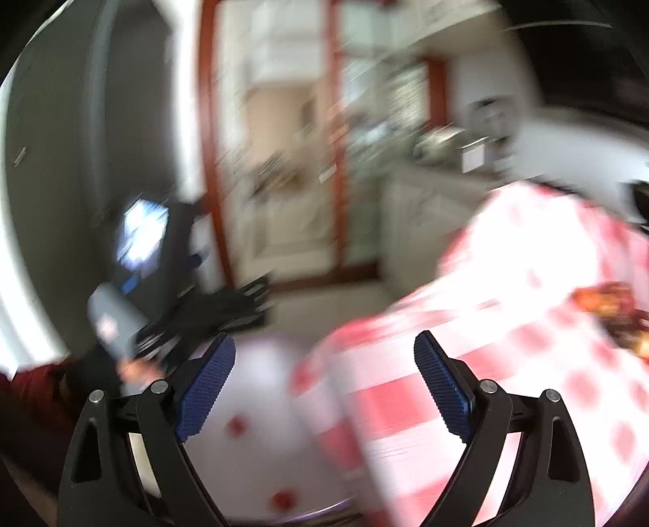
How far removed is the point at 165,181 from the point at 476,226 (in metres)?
1.35

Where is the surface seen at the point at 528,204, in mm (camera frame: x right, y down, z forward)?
(362, -113, 326)

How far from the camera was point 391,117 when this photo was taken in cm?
139.9

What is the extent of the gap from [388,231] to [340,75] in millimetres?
1048

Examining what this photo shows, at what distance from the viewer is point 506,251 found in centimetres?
33.4

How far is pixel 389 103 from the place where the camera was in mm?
1352

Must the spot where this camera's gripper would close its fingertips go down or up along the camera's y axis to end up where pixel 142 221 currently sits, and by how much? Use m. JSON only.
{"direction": "up", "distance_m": 0.075}

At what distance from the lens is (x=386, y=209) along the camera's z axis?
4.831 feet

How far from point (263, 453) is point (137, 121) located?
139.0 centimetres

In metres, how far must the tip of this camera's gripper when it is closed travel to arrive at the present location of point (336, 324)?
1.28

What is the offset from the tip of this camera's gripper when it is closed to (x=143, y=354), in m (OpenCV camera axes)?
(-0.132, 0.026, 0.007)

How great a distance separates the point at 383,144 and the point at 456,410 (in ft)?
5.57

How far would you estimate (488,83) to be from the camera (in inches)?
35.17

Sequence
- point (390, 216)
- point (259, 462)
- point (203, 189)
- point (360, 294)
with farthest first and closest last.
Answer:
point (360, 294), point (390, 216), point (203, 189), point (259, 462)

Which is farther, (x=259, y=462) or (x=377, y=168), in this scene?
(x=377, y=168)

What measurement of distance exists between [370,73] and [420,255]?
1.21 metres

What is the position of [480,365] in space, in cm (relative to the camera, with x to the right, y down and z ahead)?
(18.9, 12.0, 24.7)

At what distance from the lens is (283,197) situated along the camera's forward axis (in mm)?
1584

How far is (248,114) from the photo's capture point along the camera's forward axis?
1.24 m

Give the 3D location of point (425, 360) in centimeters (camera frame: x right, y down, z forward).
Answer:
(4.2, 3.9, 9.3)

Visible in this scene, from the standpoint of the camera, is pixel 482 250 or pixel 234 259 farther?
pixel 234 259

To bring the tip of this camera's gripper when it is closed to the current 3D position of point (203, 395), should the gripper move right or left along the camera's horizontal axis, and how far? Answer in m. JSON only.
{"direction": "left", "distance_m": 0.046}

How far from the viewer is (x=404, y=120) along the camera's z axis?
1.41 m

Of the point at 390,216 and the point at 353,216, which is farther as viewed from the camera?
the point at 353,216

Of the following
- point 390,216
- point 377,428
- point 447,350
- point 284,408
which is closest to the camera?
point 377,428

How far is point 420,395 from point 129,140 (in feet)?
4.63

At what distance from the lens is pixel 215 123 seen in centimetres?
113.3
